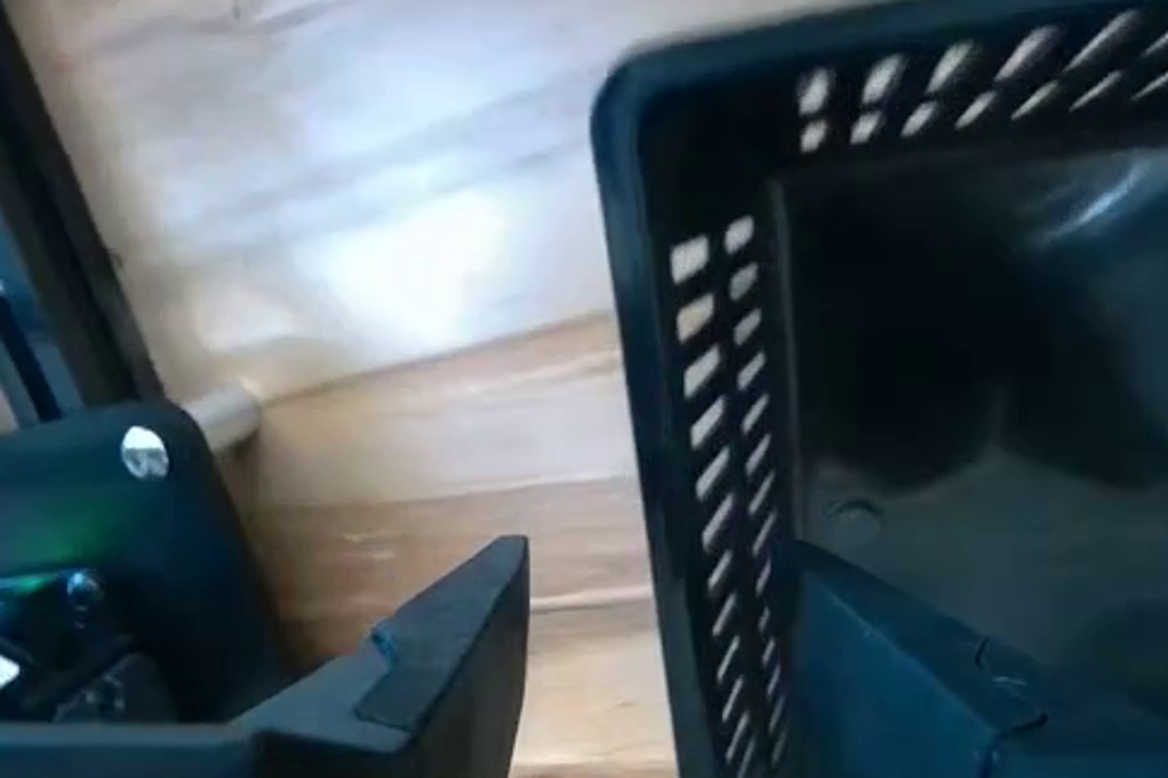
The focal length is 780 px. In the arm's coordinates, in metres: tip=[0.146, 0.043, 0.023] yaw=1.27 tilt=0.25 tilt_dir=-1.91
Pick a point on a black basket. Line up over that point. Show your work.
Black basket: at (853, 155)
Spot straight below the gripper: (699, 479)
Gap right in the image ≈ 0.021 m
Gap up in the image ≈ 0.056 m
Image right, in the arm's axes = (cos(yaw), sin(yaw)) = (cos(1.27), sin(1.27)) = (0.296, 0.955)
Image up, in the arm's axes = (-sin(yaw), cos(yaw)) = (-0.955, 0.296)
Move = gap right × image right + gap up × image up = 0.021 × (0.296, 0.955) + 0.056 × (-0.955, 0.296) = (-0.047, 0.037) m
New position = tip + move = (0.146, 0.043) + (-0.047, 0.037) = (0.099, 0.080) m
Length of the move = √((-0.047)² + 0.037²) = 0.060 m
Lined up before moving (within 0.02 m)? 0.060 ≥ 0.02, so no
